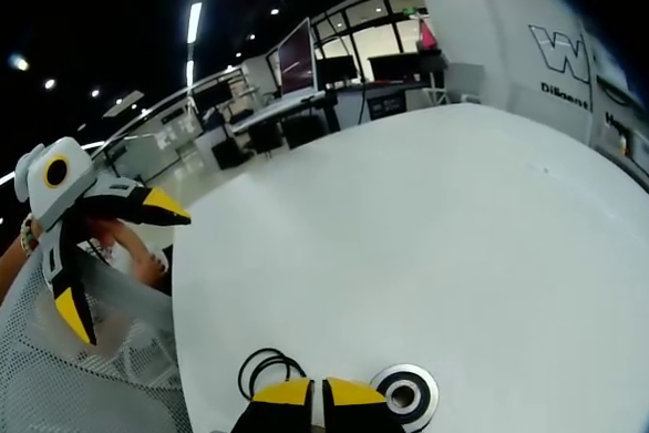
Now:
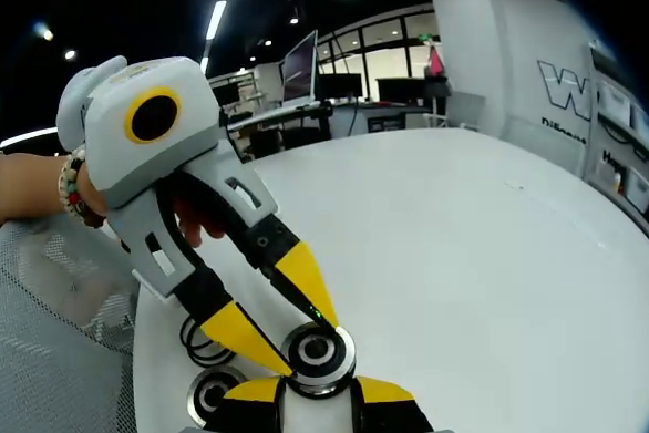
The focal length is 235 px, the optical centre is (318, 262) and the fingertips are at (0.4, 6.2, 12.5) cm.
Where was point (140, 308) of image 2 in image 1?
[177, 347]
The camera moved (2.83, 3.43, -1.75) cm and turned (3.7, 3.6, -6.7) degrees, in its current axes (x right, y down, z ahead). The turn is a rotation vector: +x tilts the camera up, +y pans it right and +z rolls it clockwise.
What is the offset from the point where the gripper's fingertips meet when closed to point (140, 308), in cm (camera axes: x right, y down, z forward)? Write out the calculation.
Same point in image 1: (177, 347)
Lens distortion: too large to triangulate
Depth by eye ≈ 18.7 cm
Right of the camera ≈ -18.4 cm
Down from the camera ≈ 4.8 cm
From the fingertips = (right, down, depth) - fingertips = (-18.4, 4.8, 18.7) - (0.4, 6.2, 12.5) = (-18.8, -1.4, 6.2) cm
Would closing now pinch that exact spot? no
